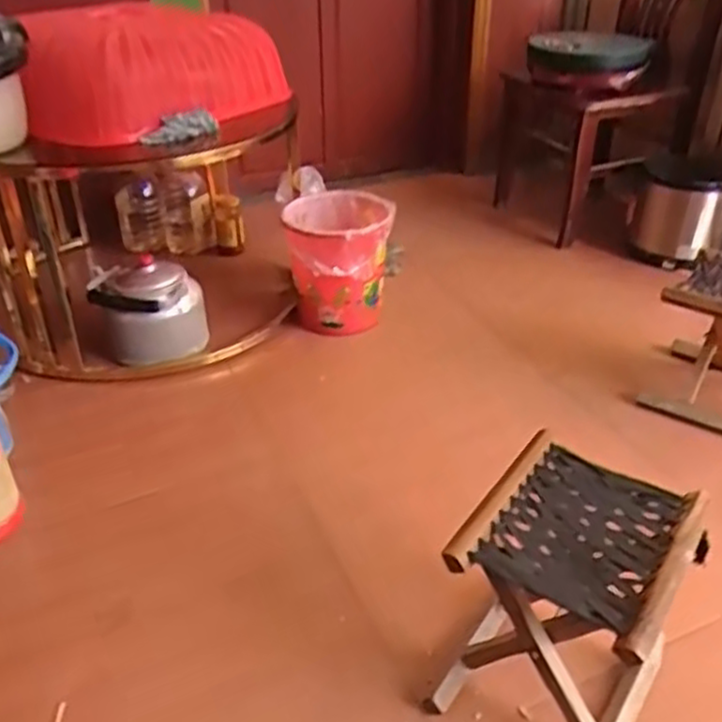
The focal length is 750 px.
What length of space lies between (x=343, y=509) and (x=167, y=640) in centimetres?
34.7

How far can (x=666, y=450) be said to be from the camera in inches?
51.63

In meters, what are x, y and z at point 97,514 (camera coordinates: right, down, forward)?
(-0.431, 0.250, 1.227)

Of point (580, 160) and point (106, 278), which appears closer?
point (106, 278)

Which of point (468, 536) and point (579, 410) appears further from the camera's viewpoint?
point (579, 410)

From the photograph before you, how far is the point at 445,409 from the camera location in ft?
4.70

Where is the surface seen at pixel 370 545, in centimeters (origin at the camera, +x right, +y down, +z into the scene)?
(1.5, 28.3, 115.6)

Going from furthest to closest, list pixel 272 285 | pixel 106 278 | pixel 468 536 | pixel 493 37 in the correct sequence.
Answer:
pixel 493 37 → pixel 272 285 → pixel 106 278 → pixel 468 536

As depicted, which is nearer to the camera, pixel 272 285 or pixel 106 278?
pixel 106 278

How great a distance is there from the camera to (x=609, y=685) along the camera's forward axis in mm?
961

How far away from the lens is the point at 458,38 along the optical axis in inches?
91.26

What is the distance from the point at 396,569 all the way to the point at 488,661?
0.694ft

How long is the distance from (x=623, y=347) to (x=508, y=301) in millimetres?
303

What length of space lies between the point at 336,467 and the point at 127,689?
506mm

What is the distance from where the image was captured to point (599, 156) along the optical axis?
87.73 inches

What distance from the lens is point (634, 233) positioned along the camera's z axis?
6.332 ft

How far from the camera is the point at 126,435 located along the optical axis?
1.38 metres

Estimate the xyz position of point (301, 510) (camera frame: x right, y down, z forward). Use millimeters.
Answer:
(-97, 244, 1227)

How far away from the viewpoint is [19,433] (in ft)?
4.70

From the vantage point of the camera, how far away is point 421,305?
169.2 centimetres

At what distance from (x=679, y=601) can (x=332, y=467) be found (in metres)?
0.58

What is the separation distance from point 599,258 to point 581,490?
47.21 inches

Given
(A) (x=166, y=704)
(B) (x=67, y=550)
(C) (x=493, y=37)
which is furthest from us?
(C) (x=493, y=37)
